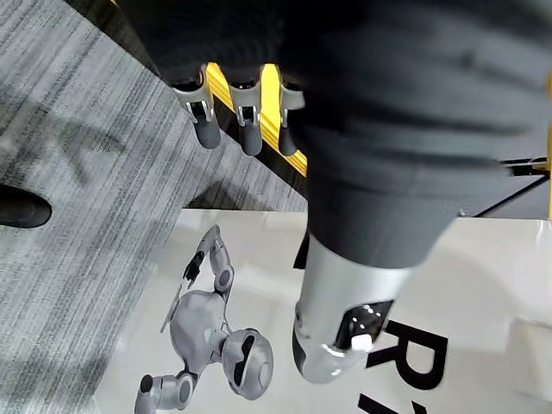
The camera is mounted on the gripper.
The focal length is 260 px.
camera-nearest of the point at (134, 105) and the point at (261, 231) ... The point at (261, 231).
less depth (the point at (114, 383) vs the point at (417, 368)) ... The point at (417, 368).
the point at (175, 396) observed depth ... 38.7cm.
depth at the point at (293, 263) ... 36.5cm.
